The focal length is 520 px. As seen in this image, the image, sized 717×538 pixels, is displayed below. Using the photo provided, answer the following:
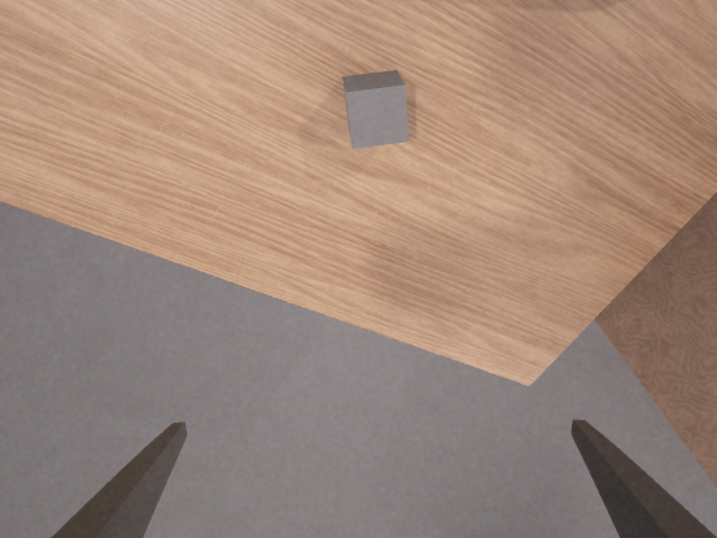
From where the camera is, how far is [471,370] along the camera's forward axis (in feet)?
5.489

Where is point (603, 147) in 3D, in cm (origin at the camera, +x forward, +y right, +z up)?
(35.3, 16.9, 8.4)

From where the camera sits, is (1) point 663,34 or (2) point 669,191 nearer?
(1) point 663,34

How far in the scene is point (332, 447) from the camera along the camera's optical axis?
1832 millimetres

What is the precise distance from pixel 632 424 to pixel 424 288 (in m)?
1.882

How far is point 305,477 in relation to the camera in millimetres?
1916

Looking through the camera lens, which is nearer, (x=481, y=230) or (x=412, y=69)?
(x=412, y=69)

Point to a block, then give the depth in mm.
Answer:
[376, 109], 290 mm

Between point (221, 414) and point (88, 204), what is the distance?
1456 mm

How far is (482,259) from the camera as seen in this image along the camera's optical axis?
39.8cm

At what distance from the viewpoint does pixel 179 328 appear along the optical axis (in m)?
1.464

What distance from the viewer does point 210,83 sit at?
305mm

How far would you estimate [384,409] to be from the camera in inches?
68.53

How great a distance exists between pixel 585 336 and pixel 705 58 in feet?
4.740

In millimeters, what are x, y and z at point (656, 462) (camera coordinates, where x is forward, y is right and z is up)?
(2081, 1202, -778)

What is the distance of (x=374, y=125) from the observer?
29.5cm

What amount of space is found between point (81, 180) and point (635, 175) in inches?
14.97
